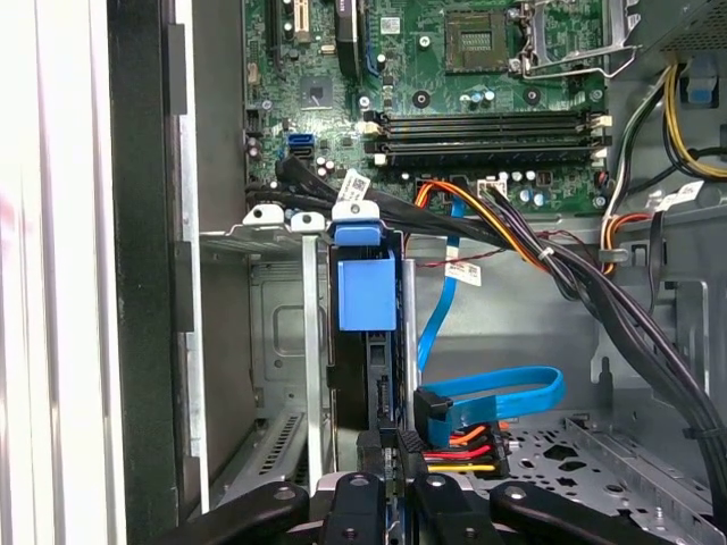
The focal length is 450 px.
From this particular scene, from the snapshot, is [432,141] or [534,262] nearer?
[534,262]

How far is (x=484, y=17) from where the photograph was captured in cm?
30.6

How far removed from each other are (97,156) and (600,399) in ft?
1.351

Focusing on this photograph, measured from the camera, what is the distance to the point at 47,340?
13.17 inches

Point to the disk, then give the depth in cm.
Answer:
(366, 293), 16.8 cm

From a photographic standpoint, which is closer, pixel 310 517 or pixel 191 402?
pixel 310 517

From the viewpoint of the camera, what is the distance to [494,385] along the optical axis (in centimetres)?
20.7

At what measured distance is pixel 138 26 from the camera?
152mm

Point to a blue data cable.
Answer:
(525,400)

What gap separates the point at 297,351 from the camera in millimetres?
324

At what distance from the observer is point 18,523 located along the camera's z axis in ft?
1.100

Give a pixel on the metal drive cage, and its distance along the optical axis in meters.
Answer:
(268, 227), 0.171 meters

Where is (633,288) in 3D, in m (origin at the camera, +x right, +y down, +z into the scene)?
(0.161, 0.006, 0.264)

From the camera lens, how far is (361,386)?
174 mm

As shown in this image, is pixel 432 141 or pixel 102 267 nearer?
pixel 432 141

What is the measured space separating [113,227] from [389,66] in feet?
0.744

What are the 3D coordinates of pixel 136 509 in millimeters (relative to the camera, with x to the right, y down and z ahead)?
(-78, 80, 154)

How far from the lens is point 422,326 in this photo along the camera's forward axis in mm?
331

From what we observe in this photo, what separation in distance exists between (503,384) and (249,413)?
0.562 feet

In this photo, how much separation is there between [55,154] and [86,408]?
19.2cm
